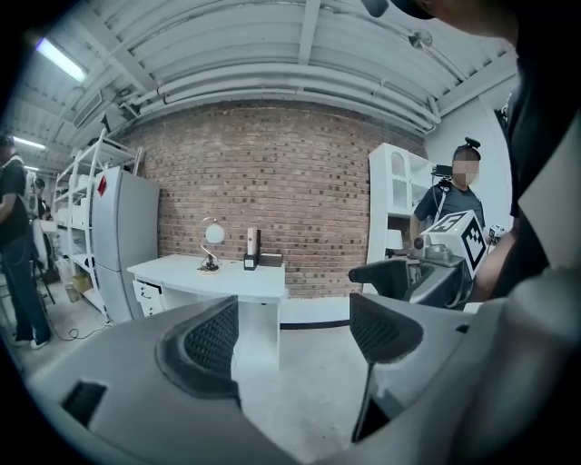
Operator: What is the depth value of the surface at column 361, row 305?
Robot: 70 millimetres.
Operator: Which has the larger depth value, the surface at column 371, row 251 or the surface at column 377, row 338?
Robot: The surface at column 371, row 251, by depth.
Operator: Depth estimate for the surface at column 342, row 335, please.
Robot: About 1199 millimetres.
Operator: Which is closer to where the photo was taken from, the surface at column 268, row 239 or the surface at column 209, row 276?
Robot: Going with the surface at column 209, row 276.
